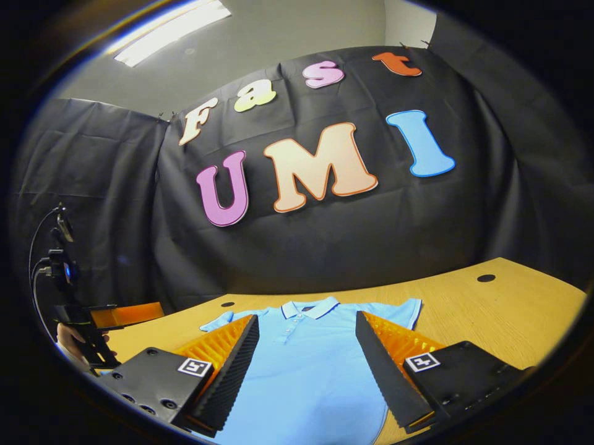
In camera coordinates, the spot at (x=229, y=306) has a depth of 62.6cm.
Between the spot at (x=462, y=185) and the spot at (x=389, y=283), the distance is 45.8cm.
In camera coordinates, the spot at (x=287, y=136) has a depth of 70.1cm.
Seen from the camera, the spot at (x=389, y=283) lies at a depth of 58.1cm.
Of the spot at (x=384, y=217) and the spot at (x=302, y=253), the lower depth value goes to the spot at (x=384, y=217).
The spot at (x=348, y=166) has a depth from the camera of 62.1cm.
The distance between the lens and the spot at (x=462, y=185) is 47.5cm.
